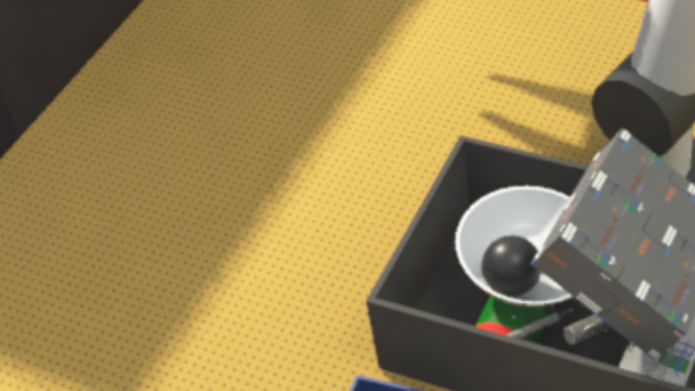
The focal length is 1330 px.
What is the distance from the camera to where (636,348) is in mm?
1346

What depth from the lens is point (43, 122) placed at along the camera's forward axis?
5.994 ft

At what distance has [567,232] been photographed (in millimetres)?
1269

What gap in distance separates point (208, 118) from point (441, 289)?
442 millimetres

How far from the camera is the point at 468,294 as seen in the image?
59.97 inches

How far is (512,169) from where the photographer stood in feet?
5.01

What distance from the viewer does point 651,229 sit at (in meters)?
1.32

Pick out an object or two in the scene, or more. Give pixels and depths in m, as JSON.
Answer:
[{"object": "ball", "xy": [510, 266], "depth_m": 1.373}]

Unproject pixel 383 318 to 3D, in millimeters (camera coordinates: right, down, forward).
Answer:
(38, 130, 1394)

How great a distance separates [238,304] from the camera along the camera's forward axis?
61.52 inches

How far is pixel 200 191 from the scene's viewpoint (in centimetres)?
169.8

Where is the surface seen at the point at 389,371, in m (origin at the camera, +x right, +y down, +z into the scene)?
(0.046, 0.195, 1.465)
